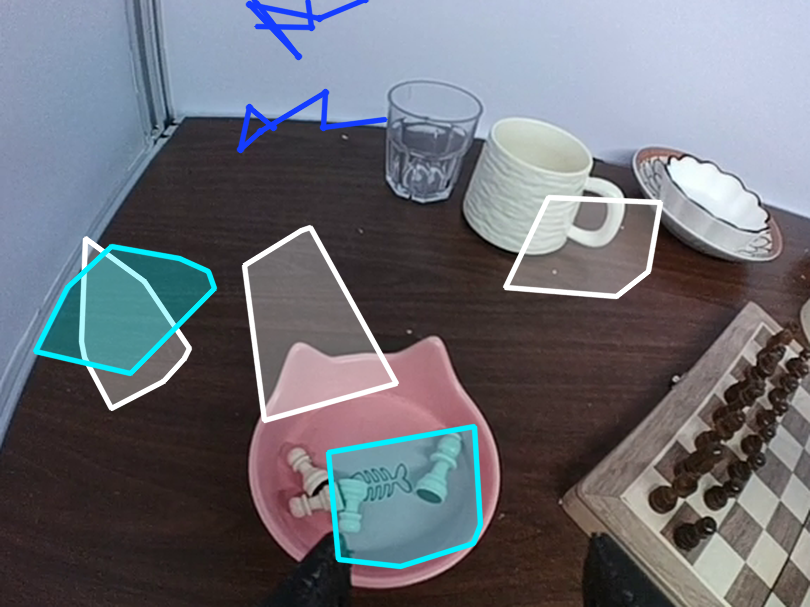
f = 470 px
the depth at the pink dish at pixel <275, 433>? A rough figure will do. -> Around 23 cm.
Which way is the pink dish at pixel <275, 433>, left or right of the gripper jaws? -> Left.
